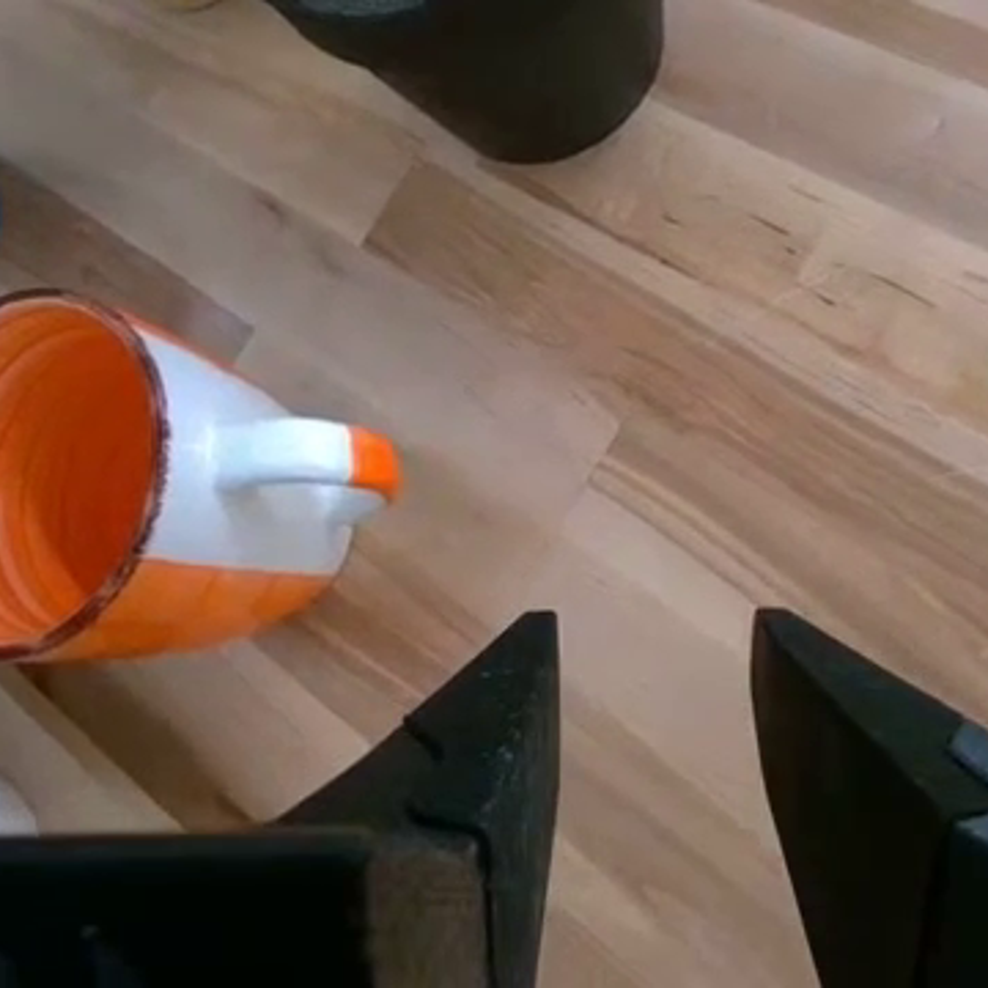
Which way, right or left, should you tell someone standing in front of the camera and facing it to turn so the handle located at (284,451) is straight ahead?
Right.
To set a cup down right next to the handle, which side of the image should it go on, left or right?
Left.
